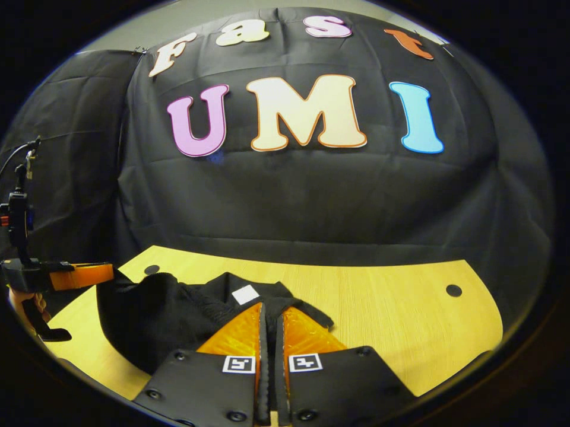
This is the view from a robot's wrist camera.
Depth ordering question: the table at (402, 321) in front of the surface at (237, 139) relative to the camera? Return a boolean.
True
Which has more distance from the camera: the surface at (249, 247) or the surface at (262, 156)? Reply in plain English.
The surface at (249, 247) is the more distant one.
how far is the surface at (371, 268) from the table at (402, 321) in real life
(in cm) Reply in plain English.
Looks like 19.1 centimeters.
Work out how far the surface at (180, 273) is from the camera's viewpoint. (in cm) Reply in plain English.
I'd say 43.6 centimeters.
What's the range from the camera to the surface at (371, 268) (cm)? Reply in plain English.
It's 44.0 centimeters away.
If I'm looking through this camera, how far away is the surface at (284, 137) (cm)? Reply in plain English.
56.3 centimeters, roughly.
